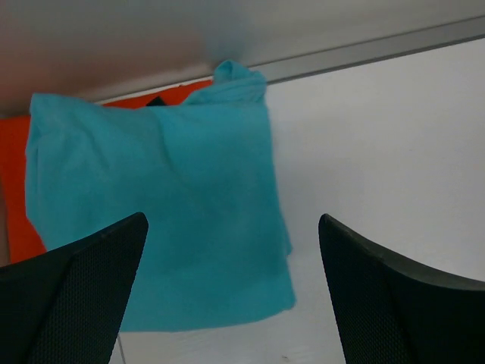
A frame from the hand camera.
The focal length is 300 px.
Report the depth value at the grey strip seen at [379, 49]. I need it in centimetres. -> 32.7 cm
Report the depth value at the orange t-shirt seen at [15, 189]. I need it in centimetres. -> 27.8 cm
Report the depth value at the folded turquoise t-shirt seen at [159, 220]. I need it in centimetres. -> 25.0 cm
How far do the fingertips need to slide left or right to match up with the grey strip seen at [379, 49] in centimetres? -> 15.6 cm right
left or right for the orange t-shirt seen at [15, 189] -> Left
